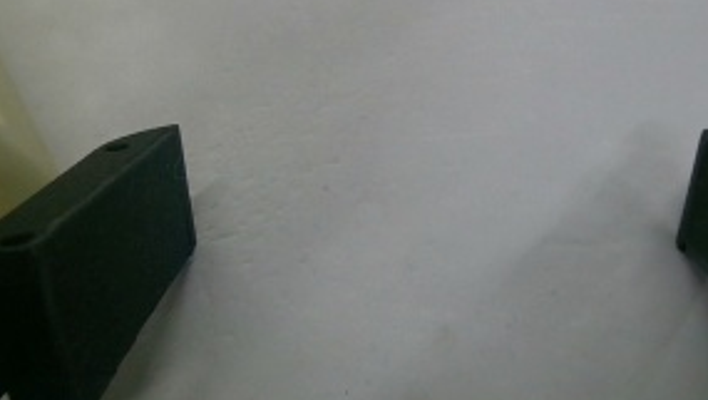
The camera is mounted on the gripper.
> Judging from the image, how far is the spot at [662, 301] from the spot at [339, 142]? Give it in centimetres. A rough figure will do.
Approx. 7 cm
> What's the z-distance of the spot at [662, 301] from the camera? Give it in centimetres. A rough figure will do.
Approx. 9 cm
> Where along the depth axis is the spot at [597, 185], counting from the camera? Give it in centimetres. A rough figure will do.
Approx. 10 cm
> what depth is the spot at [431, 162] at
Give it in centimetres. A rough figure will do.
Approx. 11 cm
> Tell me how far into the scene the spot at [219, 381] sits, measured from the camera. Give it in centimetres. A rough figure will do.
Approx. 9 cm
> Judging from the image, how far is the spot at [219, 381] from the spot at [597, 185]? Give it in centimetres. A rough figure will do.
Approx. 8 cm
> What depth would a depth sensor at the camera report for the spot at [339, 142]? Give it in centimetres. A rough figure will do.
Approx. 11 cm
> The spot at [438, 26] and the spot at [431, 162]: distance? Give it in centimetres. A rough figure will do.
Approx. 3 cm
